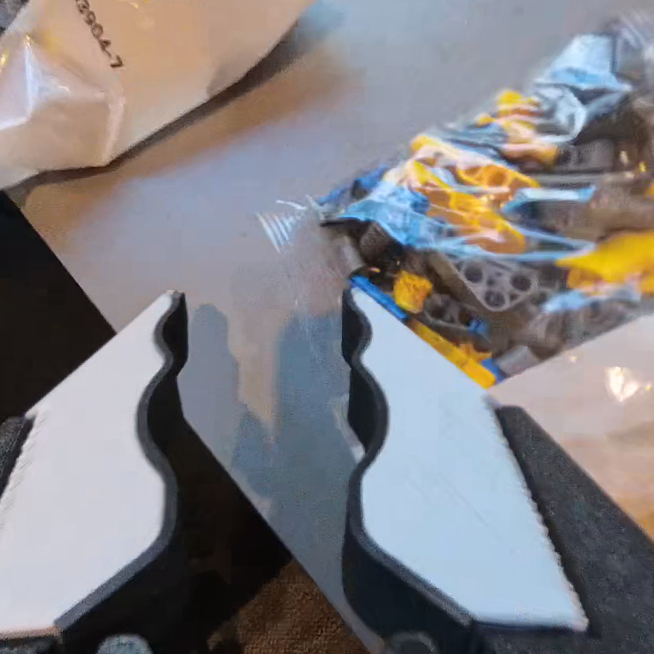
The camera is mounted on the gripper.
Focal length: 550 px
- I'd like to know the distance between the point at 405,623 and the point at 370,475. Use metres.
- 0.020 metres
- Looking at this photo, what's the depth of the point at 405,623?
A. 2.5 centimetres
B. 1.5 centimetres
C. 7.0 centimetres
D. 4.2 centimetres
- C.
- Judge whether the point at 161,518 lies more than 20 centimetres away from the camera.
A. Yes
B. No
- B.
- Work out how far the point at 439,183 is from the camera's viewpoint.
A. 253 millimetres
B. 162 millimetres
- B.
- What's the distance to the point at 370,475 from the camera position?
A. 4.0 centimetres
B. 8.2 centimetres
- B.
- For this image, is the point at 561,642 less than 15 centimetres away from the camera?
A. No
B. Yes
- B.
